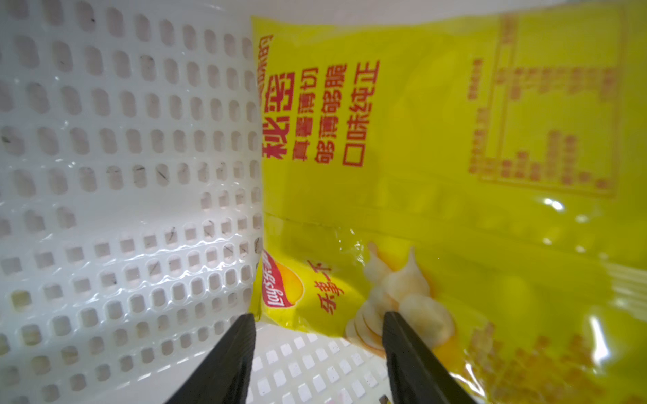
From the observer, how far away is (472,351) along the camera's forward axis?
3.07 inches

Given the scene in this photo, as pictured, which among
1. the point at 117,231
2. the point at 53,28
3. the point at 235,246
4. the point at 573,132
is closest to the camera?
the point at 573,132

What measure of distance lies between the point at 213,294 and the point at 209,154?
0.079 metres

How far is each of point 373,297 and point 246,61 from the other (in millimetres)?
127

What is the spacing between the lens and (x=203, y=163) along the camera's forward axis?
0.122 meters

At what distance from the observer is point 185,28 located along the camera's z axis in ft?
0.337

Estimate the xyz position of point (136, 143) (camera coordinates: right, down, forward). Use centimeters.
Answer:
(-8.7, -2.6, 10.5)

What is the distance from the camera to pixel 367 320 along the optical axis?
0.320 ft

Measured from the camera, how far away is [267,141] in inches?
4.24

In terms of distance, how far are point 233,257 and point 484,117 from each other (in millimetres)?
139

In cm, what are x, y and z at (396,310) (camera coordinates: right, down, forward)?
(2.8, 3.9, 8.9)

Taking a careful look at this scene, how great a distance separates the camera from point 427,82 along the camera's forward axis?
0.075 m

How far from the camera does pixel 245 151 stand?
13.3 cm

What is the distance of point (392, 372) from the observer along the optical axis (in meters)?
0.088

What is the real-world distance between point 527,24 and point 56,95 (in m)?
0.163

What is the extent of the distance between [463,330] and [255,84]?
0.470 feet

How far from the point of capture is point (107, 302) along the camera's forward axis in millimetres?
112

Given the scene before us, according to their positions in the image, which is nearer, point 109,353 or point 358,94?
point 358,94

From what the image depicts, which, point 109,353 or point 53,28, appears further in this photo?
point 109,353

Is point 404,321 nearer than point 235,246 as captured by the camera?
Yes

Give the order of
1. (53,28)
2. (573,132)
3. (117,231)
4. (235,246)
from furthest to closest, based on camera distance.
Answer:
(235,246), (117,231), (53,28), (573,132)

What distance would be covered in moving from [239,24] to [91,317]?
154 millimetres

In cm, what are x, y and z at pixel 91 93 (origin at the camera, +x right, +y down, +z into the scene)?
(-9.7, -4.2, 9.3)
